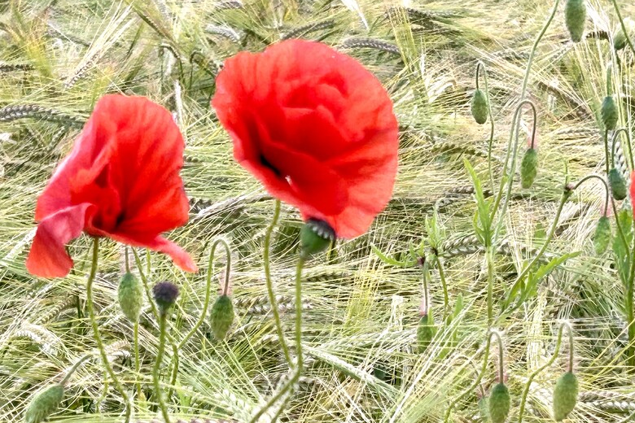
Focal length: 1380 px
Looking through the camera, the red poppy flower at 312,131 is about 461 mm away.
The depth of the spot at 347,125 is 468 mm.
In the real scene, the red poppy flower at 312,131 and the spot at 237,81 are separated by 30 mm, point to point.
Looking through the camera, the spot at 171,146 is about 497 mm away.
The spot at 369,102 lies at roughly 471 mm from the camera.
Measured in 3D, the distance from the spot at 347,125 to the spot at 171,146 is 71 mm.
